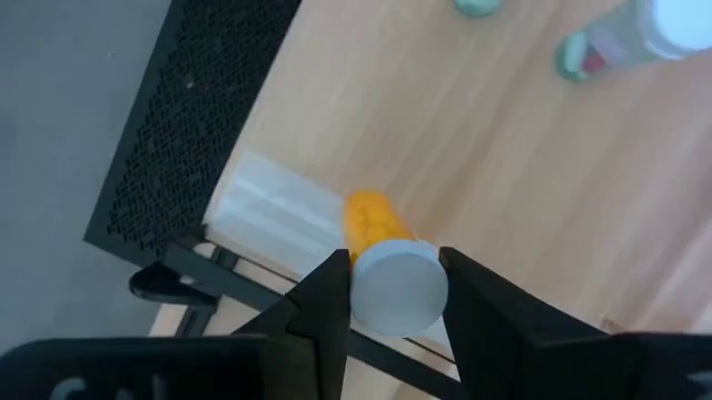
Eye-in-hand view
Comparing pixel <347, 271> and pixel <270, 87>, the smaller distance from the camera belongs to pixel <347, 271>.
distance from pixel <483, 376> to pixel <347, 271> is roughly 38 mm
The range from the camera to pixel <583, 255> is 172 mm.
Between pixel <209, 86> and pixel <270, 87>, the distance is 464 mm.
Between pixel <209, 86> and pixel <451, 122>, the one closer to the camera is pixel <451, 122>.
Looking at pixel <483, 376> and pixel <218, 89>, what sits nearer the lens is pixel <483, 376>.
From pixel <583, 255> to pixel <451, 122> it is 91 mm.
